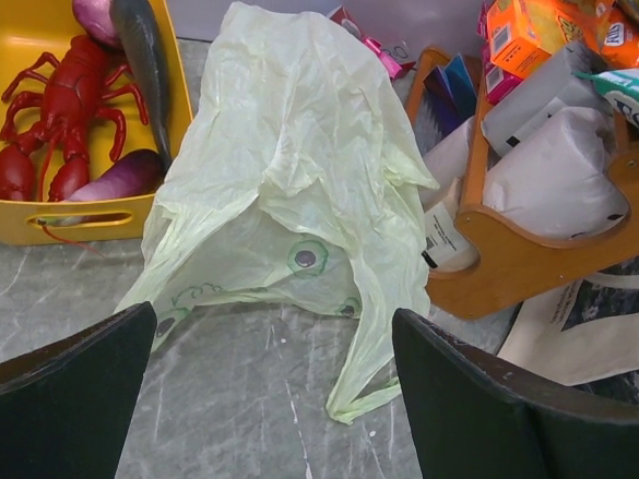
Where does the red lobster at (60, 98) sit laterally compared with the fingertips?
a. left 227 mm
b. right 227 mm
a. left 227 mm

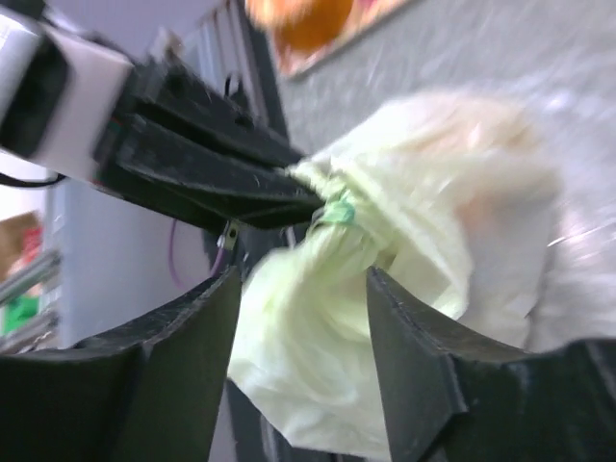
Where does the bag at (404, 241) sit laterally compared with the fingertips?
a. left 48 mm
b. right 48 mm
b. right 48 mm

